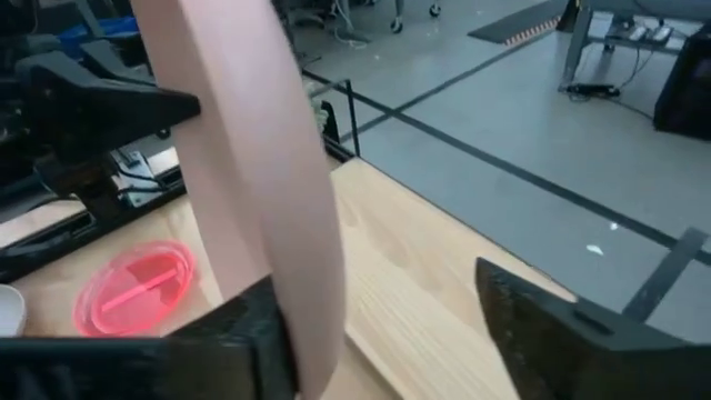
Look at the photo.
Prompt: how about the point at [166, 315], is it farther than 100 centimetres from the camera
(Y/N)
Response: N

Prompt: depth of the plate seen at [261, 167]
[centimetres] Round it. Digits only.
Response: 7

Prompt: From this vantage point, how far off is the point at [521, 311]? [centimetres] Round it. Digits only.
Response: 8

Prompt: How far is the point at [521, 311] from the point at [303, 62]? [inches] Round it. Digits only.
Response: 140

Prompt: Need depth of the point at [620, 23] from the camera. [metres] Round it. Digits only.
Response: 2.25

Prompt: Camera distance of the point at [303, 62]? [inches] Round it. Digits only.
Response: 131

